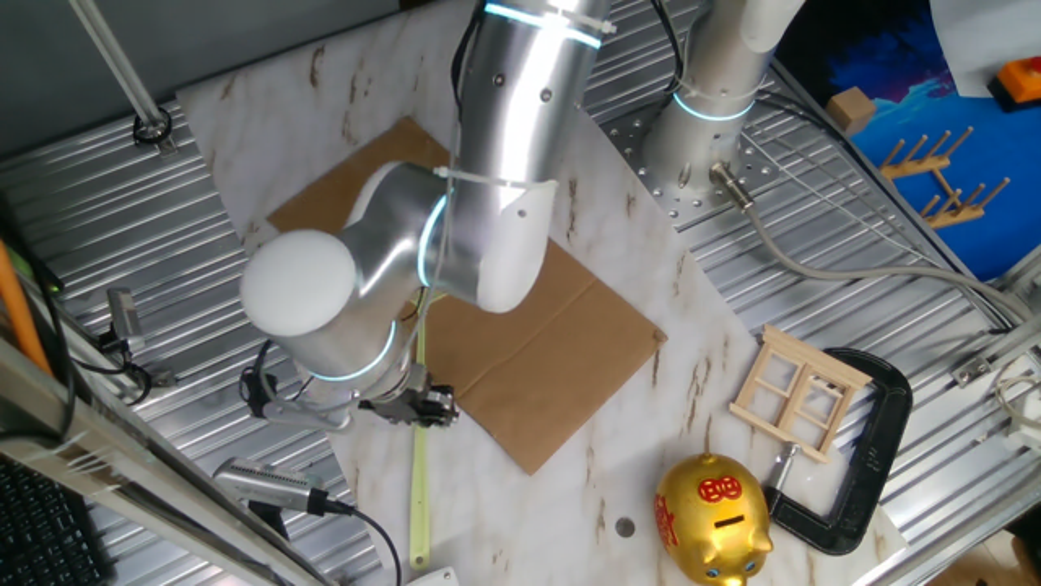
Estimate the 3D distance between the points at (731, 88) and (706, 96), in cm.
3.6
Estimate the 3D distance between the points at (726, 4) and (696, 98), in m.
0.162
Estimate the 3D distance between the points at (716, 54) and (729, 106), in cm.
9.6
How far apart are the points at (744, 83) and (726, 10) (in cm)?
12.6
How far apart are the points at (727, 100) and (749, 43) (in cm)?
10.6
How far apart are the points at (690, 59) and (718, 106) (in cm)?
8.0
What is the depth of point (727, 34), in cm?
95.0
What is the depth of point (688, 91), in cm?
105.8
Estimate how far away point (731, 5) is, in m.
0.909
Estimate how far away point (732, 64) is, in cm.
98.5
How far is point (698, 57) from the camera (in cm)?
100.7
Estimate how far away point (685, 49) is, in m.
1.029
